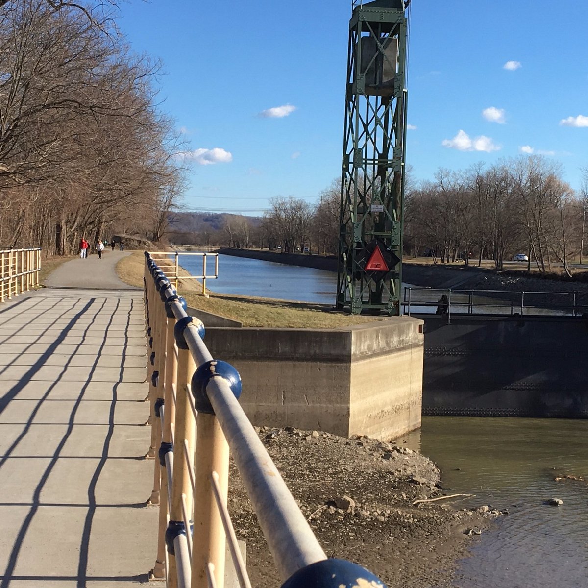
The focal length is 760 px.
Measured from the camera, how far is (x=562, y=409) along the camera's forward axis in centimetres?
2494

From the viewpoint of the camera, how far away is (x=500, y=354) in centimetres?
2488

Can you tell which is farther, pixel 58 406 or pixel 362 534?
pixel 362 534

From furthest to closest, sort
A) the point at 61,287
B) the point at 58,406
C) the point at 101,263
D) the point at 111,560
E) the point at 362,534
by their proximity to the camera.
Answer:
the point at 101,263 → the point at 61,287 → the point at 362,534 → the point at 58,406 → the point at 111,560

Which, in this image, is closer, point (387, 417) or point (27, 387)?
point (27, 387)

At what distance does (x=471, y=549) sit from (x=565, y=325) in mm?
14875

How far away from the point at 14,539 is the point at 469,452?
1721 centimetres

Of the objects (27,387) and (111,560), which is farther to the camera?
(27,387)

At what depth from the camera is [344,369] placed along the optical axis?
18875 millimetres

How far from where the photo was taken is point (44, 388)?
8.33 metres

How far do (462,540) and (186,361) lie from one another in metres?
10.1

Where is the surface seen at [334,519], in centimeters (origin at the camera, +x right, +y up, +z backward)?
(64, -355, -1195)

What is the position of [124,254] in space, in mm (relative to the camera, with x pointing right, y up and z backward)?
(-12913, 3009, -57875)

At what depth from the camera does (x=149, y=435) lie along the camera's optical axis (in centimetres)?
656

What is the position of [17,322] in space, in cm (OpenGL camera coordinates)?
(-534, -54, -1467)

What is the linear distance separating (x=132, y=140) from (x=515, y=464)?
21559 mm

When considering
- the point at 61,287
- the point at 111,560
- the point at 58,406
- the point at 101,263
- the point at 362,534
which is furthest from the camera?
the point at 101,263

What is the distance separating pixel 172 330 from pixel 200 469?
246 cm

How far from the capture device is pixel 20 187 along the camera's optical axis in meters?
27.0

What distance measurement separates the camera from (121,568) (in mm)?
3908

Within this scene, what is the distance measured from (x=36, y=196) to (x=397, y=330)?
19835mm

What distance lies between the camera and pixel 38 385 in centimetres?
846

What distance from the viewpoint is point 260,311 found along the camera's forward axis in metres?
20.7
